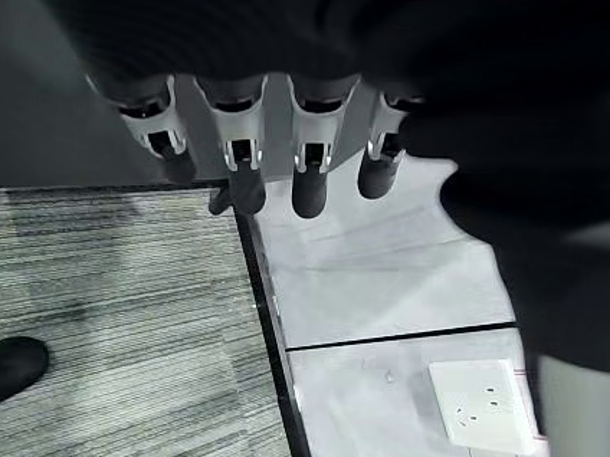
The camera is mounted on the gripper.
closer one (the surface at [415, 199], the surface at [346, 355]): The surface at [415, 199].
distance camera to the surface at [525, 352]: 8 cm.
the surface at [397, 239] z distance from camera: 49 cm.
the surface at [402, 229] vs the surface at [19, 107] farther: The surface at [402, 229].
depth to the surface at [482, 253]: 40 cm.
distance from the surface at [415, 199] to the surface at [402, 229]: 4 cm.
the surface at [19, 107] ↔ the surface at [397, 239] distance: 36 cm.
